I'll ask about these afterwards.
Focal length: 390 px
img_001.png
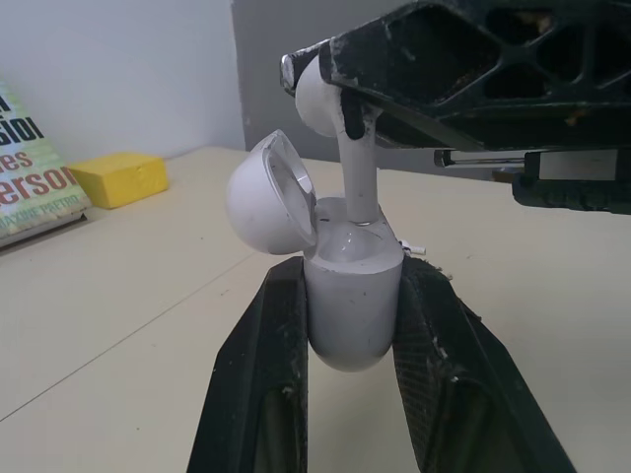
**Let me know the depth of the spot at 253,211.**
About 72 mm.

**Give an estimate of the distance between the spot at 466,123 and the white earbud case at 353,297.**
About 37 mm.

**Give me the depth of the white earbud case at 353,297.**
About 75 mm.

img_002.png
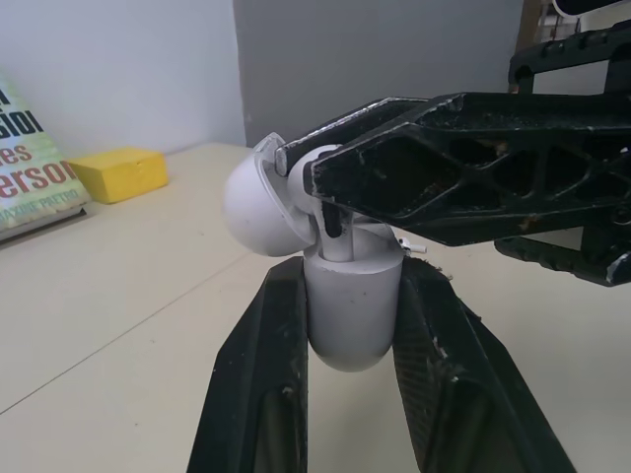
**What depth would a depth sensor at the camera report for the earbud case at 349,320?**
About 76 mm.

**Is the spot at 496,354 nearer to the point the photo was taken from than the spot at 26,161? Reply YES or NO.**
YES.

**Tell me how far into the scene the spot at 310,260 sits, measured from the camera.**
About 76 mm.

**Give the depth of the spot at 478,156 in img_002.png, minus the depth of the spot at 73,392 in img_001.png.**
-162 mm.

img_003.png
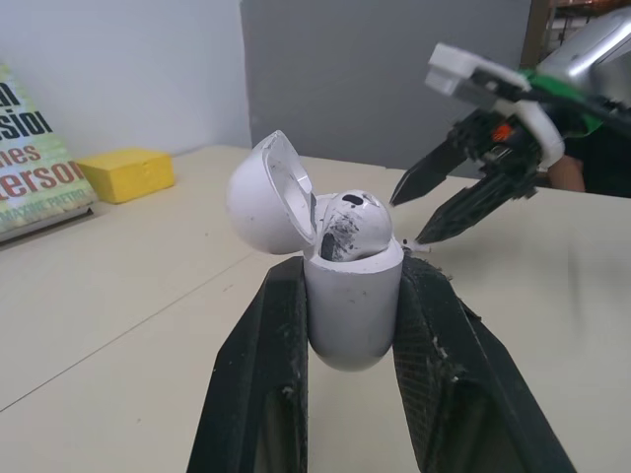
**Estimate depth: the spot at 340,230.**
About 74 mm.

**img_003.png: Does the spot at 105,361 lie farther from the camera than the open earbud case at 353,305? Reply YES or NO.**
YES.

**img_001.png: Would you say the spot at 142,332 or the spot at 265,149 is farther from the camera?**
The spot at 142,332.

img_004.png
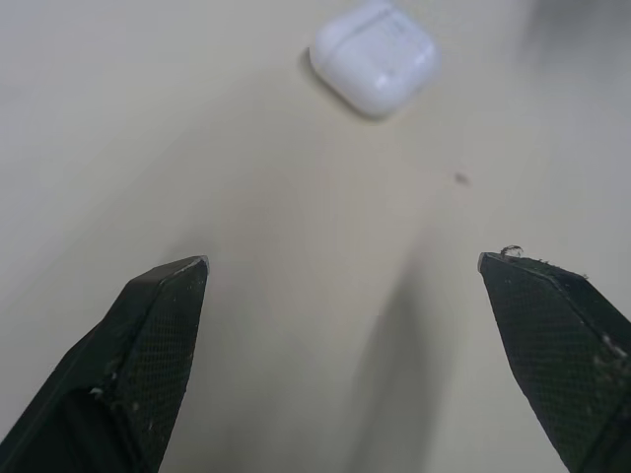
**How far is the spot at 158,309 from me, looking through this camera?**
About 70 mm.

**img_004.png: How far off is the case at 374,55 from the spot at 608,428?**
About 144 mm.

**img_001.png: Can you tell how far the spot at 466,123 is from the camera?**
About 62 mm.

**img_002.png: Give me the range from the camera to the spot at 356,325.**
About 76 mm.

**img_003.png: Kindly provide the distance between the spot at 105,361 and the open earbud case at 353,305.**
About 240 mm.

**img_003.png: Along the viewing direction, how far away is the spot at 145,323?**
About 285 mm.

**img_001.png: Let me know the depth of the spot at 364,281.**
About 74 mm.

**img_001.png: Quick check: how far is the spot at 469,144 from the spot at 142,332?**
About 272 mm.

